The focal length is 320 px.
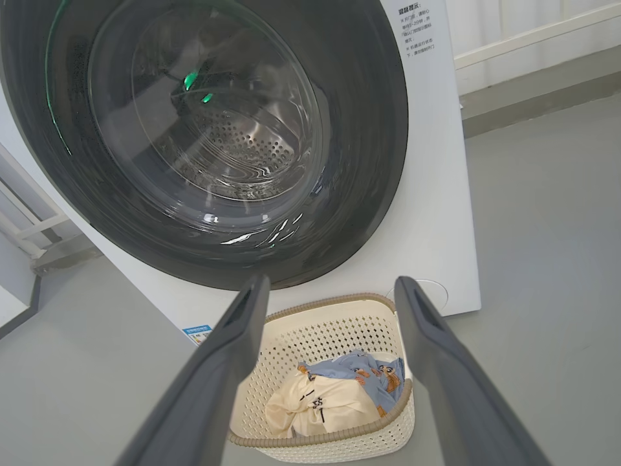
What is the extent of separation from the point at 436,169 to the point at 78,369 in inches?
40.12

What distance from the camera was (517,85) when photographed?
3.430 ft

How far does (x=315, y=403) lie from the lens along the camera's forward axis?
1.410ft

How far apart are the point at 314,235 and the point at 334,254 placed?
0.125ft

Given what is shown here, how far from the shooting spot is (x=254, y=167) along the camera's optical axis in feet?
1.528

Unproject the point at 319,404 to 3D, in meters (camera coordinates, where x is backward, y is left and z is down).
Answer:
(-0.425, -0.012, 0.231)

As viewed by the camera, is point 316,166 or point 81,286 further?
point 81,286

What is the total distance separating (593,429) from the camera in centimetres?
35.9

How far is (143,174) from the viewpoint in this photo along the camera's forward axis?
0.444 meters

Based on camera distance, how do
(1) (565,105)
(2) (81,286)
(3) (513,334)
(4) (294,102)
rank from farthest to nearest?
(2) (81,286) > (1) (565,105) > (3) (513,334) > (4) (294,102)

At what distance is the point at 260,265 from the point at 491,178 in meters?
0.695

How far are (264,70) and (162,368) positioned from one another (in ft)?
2.268

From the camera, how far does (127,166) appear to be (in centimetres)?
43.3

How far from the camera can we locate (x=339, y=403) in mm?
414

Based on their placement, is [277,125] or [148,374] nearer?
[277,125]

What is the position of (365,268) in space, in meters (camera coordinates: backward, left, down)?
(-0.496, -0.087, 0.056)

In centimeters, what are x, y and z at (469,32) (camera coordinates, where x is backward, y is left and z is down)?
(-98.7, -51.0, -64.5)

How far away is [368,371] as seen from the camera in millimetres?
486

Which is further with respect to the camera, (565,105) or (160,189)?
(565,105)

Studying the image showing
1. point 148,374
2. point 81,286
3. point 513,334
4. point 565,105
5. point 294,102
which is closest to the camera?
point 294,102

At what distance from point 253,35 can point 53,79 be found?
9.15 inches

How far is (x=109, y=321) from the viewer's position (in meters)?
0.994

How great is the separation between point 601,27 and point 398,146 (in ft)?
3.995
